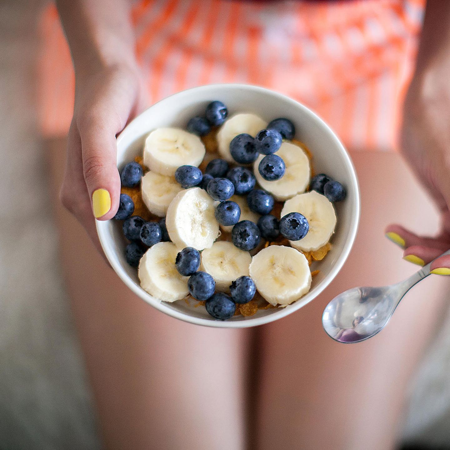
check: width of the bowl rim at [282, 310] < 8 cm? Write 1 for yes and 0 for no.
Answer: 0
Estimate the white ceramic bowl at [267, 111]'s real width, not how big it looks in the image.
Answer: about 14.7 cm
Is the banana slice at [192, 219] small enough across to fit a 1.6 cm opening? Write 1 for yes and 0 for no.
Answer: 0
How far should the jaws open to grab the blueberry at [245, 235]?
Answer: about 1.6 cm
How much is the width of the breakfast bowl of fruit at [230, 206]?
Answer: about 14.6 cm
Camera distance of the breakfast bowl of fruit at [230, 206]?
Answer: about 33.9 cm
